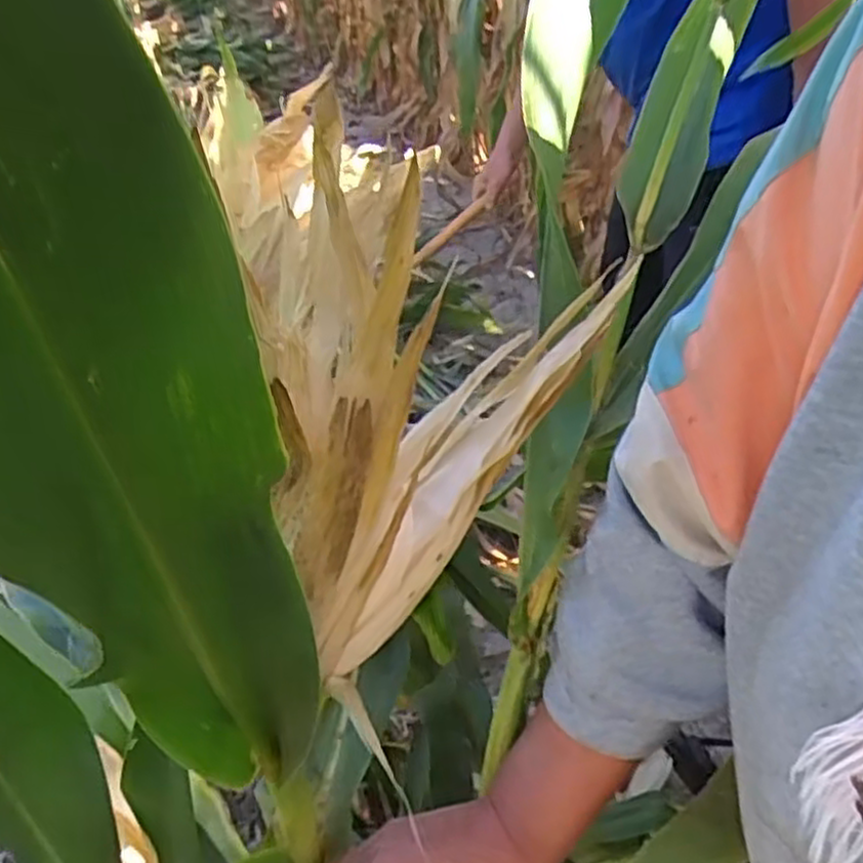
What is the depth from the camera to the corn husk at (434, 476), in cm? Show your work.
Opposite edges: (631, 269), (382, 767)
True size across the view: about 21.2 cm
Apparent size = sqrt((631 - 382)^2 + (767 - 269)^2) = 557 px
Focal length: about 760 px
Depth = focal length * true size / apparent size = 760 * 21.2 / 557 = 28.9 cm
